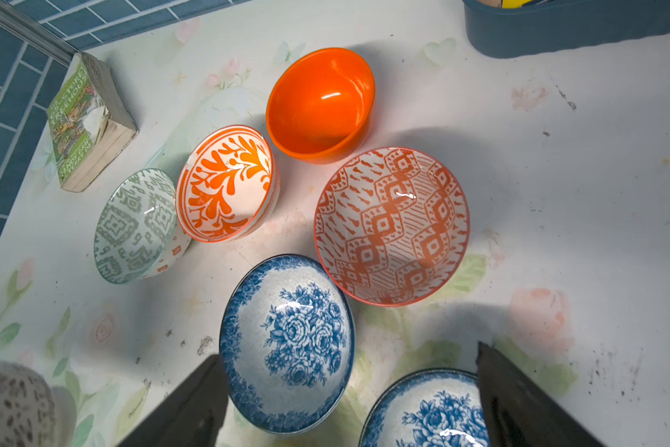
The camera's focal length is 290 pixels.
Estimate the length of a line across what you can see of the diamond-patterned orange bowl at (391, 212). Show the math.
Actual size ≈ 11.6 cm
Opposite edges: (314, 226), (469, 226)
Apparent size = 469 - 314 = 155 px
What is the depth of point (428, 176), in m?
0.240
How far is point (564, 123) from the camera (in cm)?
25.4
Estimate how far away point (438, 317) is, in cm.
24.3
